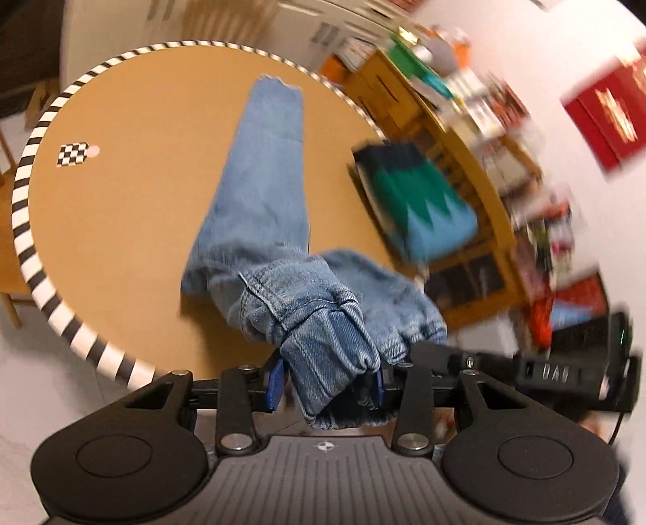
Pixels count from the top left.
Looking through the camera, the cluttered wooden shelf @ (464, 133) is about 92 cm away.
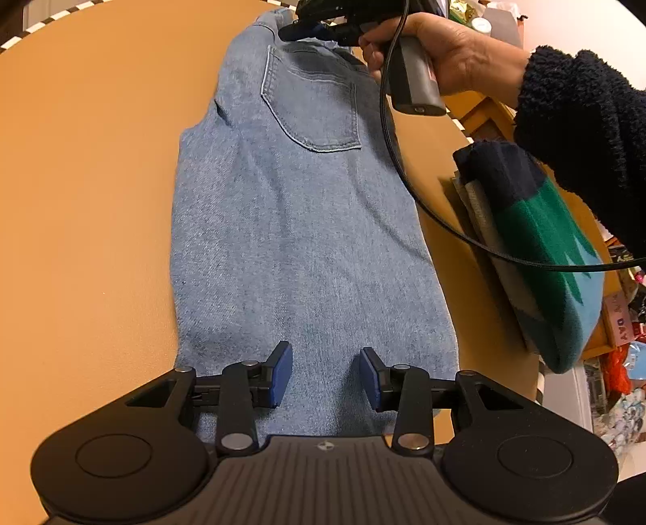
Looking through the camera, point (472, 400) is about 7 cm away.
